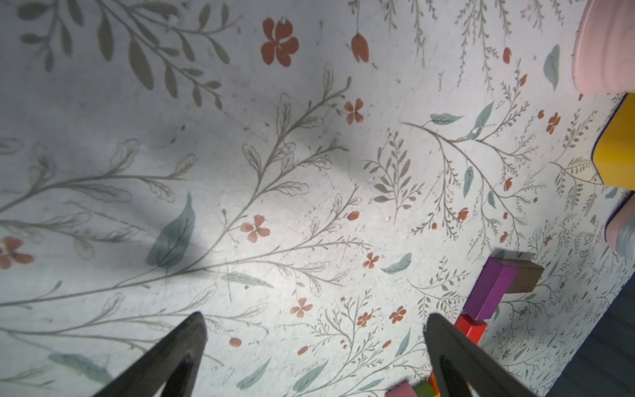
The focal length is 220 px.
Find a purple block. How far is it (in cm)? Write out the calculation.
Pixel: (497, 276)
Edge pixels: (475, 319), (503, 263)
Apparent span = √((503 - 475)² + (319 - 263)²) = 63 px
Physical span ≈ 5.7 cm
Depth = focal length · physical span / apparent span = 220 · 5.7 / 63 = 19.9 cm
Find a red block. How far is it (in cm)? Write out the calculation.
Pixel: (473, 328)
Edge pixels: (457, 319), (483, 334)
Apparent span = √((483 - 457)² + (334 - 319)²) = 30 px
Physical span ≈ 3.0 cm
Depth = focal length · physical span / apparent span = 220 · 3.0 / 30 = 22.0 cm
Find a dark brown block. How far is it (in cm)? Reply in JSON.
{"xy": [530, 272], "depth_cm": 22.8}
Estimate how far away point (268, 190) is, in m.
0.110
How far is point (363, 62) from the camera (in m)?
0.108
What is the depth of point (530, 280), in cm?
23.6
